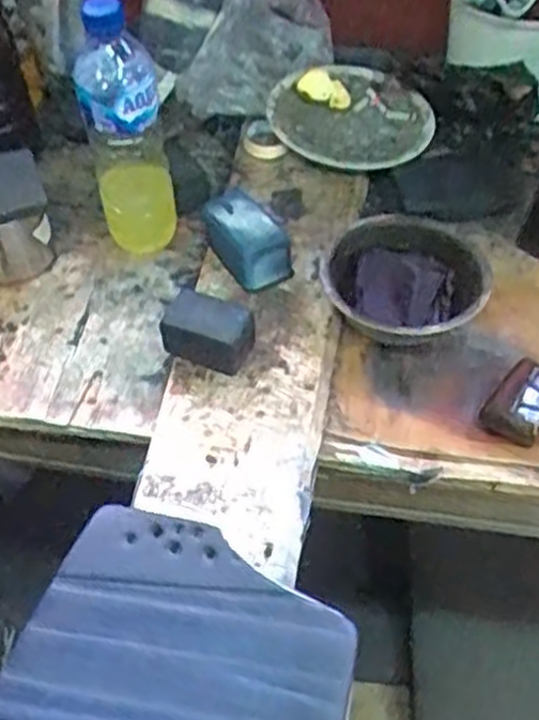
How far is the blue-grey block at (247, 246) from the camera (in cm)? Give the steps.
Edge pixels: (216, 197), (280, 283)
Physical span ≈ 9.4 cm
Apparent span = √((280 − 216)² + (283 − 197)²) = 107 px
Focal length ≈ 820 px
Distance from the camera = focal length × physical span / apparent span = 820 × 9.4 / 107 = 72.0 cm
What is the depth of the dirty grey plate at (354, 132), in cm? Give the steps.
Edge pixels: (266, 101), (434, 134)
Physical span ≈ 17.5 cm
Apparent span = √((434 − 266)² + (134 − 101)²) = 171 px
Distance from the camera = focal length × physical span / apparent span = 820 × 17.5 / 171 = 83.9 cm
